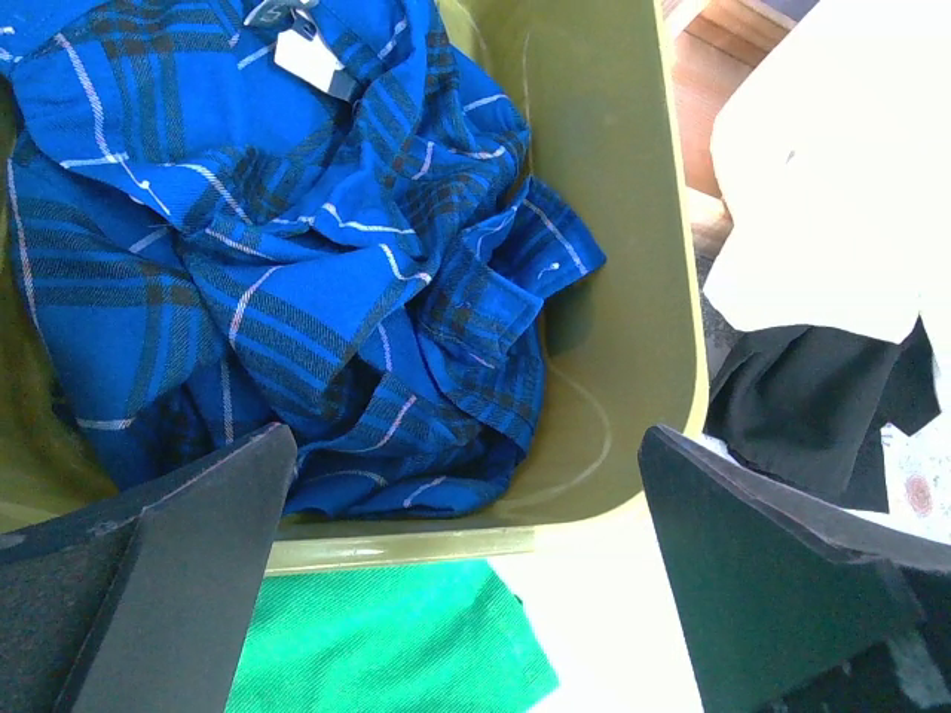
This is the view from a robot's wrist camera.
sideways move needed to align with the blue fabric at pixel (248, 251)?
Left by 0.082 meters

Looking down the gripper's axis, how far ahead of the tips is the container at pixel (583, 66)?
Approx. 0.235 meters

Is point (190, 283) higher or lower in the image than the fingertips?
Higher

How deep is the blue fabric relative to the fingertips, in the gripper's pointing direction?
Approx. 0.089 meters

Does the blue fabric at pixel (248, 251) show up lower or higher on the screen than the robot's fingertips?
Higher

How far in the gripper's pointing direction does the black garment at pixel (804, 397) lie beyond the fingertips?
Approx. 0.159 meters

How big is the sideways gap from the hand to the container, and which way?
Right by 0.060 meters

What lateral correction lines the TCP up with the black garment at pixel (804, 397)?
Right by 0.234 meters

